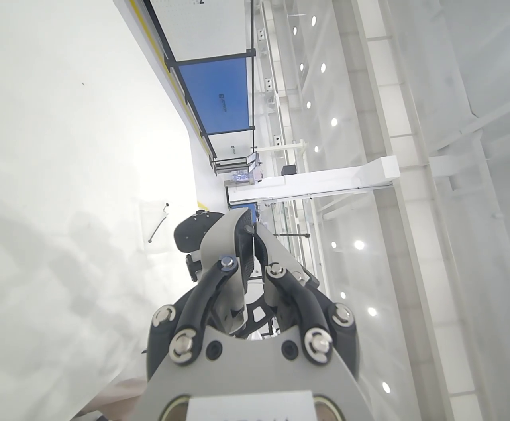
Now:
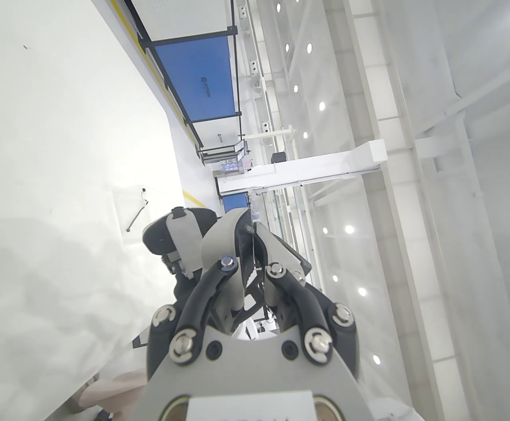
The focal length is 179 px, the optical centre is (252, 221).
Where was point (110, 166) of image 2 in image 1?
[140, 181]
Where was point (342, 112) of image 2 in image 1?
[355, 128]
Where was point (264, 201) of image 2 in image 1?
[273, 212]
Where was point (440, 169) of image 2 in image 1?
[456, 188]
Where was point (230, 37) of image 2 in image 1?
[248, 58]
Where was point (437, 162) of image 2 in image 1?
[453, 181]
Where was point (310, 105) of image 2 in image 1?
[322, 120]
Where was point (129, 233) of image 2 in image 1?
[151, 244]
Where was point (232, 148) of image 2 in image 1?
[244, 160]
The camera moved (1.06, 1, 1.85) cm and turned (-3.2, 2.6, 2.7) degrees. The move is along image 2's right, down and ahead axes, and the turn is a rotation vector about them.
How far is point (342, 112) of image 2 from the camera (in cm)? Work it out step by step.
Match in image 1: (355, 128)
Lens distortion: small
With the camera's turn undone = (355, 128) rotated by (3.2, -2.6, -2.7) degrees = (343, 113)
Disparity in x = 343 - 342 = 1 px, too small to triangulate
Depth by eye ≈ 347.1 cm
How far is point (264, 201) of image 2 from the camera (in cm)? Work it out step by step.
Match in image 1: (273, 212)
Lens distortion: small
With the camera's turn undone = (273, 212) rotated by (3.2, -2.6, -2.7) degrees = (264, 201)
Disparity in x = 264 - 264 = 0 px, too small to triangulate
Depth by eye ≈ 556.7 cm
